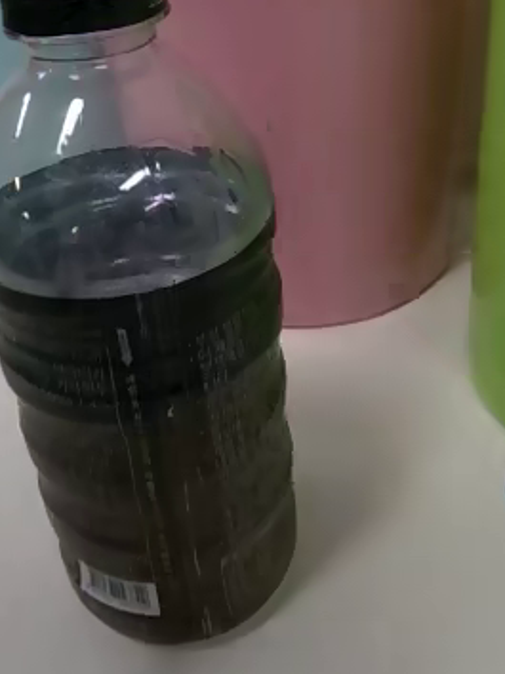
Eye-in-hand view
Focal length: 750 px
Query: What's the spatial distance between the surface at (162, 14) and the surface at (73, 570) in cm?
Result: 14.4 cm
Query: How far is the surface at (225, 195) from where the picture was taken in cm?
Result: 14.8 cm
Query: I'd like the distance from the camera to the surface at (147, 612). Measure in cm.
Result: 20.0 cm
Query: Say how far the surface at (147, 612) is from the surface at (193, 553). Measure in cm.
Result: 2.6 cm
